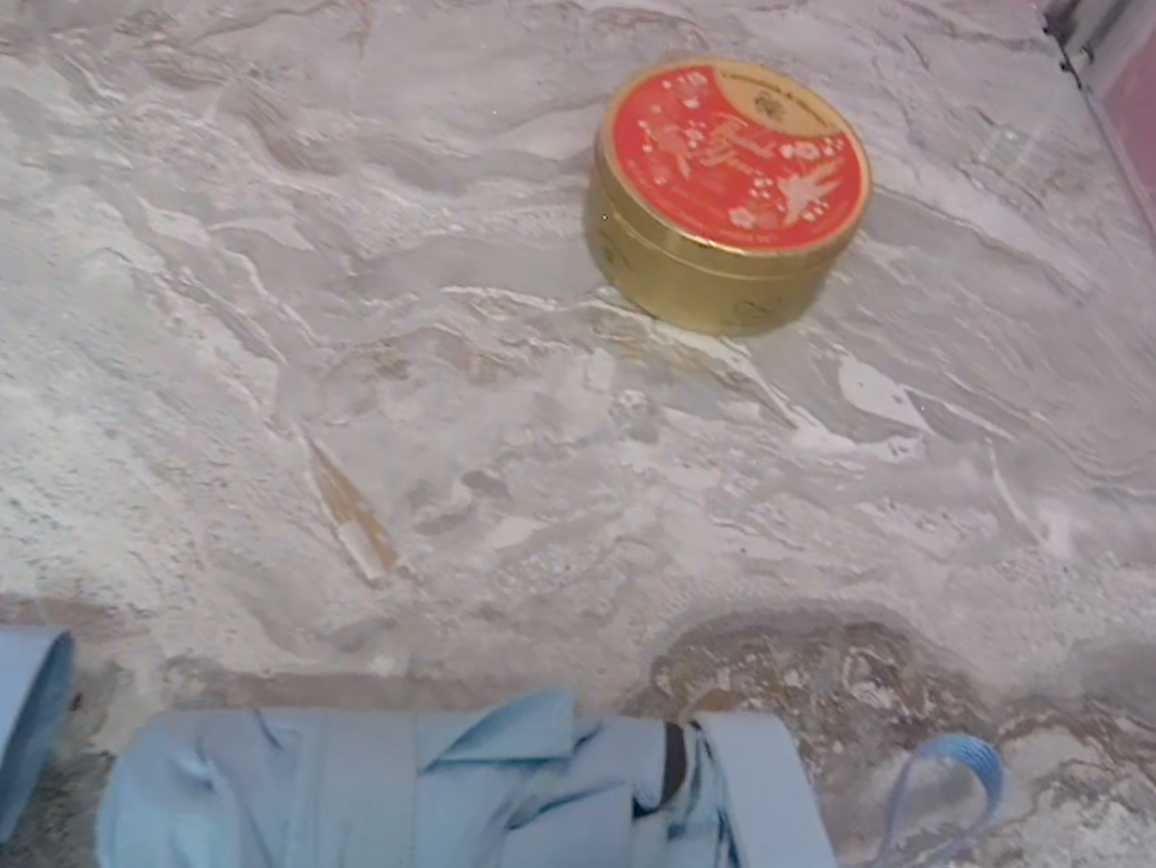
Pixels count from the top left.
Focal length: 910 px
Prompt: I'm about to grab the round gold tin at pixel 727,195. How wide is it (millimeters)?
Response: About 91 millimeters.

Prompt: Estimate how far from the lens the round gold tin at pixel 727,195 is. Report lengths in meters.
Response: About 0.311 meters.

